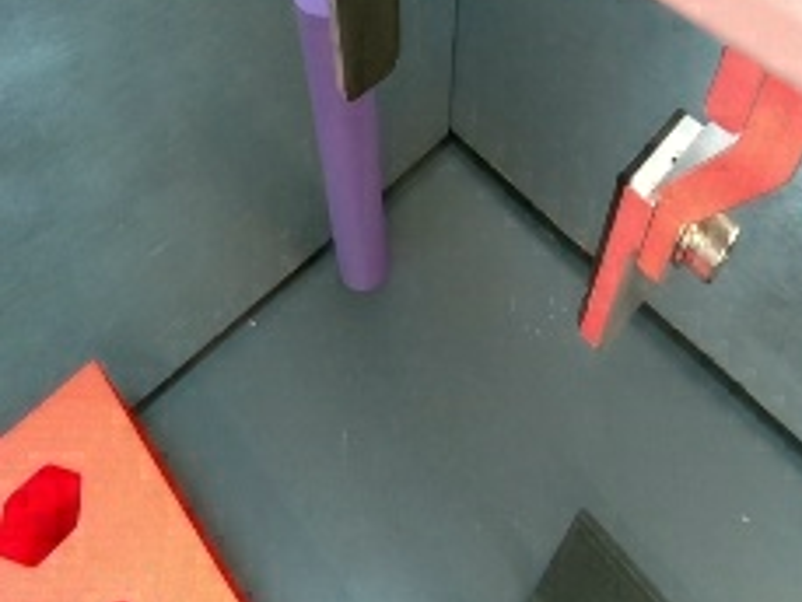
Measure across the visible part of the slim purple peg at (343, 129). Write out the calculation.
Physical size ≈ 3.3 cm
Endpoints: (315, 134), (377, 124)
Size in the image = sqrt((377 - 315)^2 + (134 - 124)^2) = 63 px
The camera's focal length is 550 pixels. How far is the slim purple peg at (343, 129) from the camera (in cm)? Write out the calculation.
Depth = focal length * physical size / size in the image = 550 * 3.3 / 63 = 28.8 cm
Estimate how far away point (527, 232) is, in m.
0.380
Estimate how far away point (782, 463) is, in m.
0.302
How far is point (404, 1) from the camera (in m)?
0.387
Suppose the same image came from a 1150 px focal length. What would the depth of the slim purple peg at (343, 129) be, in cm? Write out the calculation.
Depth = focal length * physical size / size in the image = 1150 * 3.3 / 63 = 60.2 cm
